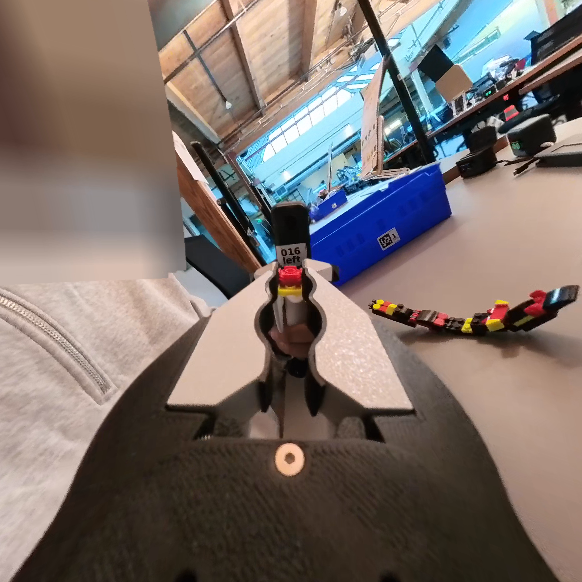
> What's the camera depth reading for the blue bin at pixel <378, 227> (centimeters)? Answer in a sentence.
As far as I can tell, the blue bin at pixel <378, 227> is 47.0 cm from the camera.
> Is the spot at <415, 127> in front of the grey table at pixel <503, 252>, as seen from the camera?
Nope
> For this image, determine the depth of the spot at <11, 439>. I need it in centimeters. Answer in a sentence.
Looking through the camera, the spot at <11, 439> is about 14.1 cm away.
> Tell me the distance from the camera to the yellow plate at pixel <289, 291>. I need it in centimeters. Answer in a sentence.
From the viewpoint of this photo, the yellow plate at pixel <289, 291> is 14.1 cm away.
> What's the camera depth reading for the spot at <264, 10> (centimeters)? Answer in a sentence.
Seen from the camera, the spot at <264, 10> lies at a depth of 344.0 cm.
> Which is further off, the spot at <482, 273> or the spot at <201, 511>? Answer in a sentence.
For the spot at <482, 273> versus the spot at <201, 511>, the deeper object is the spot at <482, 273>.
> How far does the camera sit from the spot at <388, 342> (centimeters)? Answer in a sentence.
Relative to the camera, the spot at <388, 342> sits at a depth of 8.3 cm.
